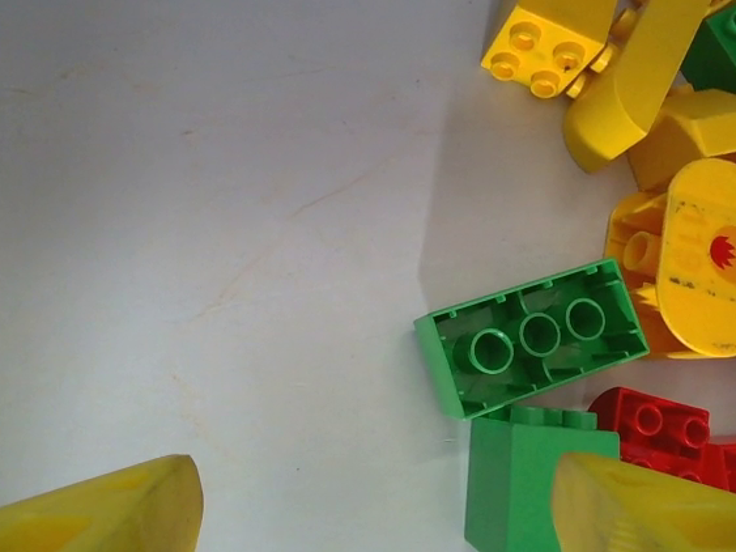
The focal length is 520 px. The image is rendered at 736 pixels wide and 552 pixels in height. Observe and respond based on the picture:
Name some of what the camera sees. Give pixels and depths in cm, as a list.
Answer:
- green block (531, 493): 13.5 cm
- upturned green brick (531, 336): 16.1 cm

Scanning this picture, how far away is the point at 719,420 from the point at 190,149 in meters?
0.21

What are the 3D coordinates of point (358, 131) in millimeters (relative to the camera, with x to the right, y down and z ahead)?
(-3, -50, 181)

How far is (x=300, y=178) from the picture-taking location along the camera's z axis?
0.17 meters

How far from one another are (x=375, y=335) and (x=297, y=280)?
0.102 feet

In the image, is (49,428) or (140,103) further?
(140,103)

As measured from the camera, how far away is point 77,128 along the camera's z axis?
0.17 m

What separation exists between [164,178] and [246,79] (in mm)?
45

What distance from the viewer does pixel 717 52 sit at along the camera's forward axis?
7.57 inches

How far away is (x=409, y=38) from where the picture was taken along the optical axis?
0.630ft

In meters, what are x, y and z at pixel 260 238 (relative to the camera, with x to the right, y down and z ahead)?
(-0.035, -0.012, 0.168)

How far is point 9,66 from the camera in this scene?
0.17m

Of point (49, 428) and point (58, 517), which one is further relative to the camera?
point (49, 428)

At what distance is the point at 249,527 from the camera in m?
0.15

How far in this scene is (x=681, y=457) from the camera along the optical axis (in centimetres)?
15.7

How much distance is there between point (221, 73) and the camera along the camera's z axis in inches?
6.99

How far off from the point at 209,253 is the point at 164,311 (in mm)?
23

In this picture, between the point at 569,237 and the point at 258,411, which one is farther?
the point at 569,237
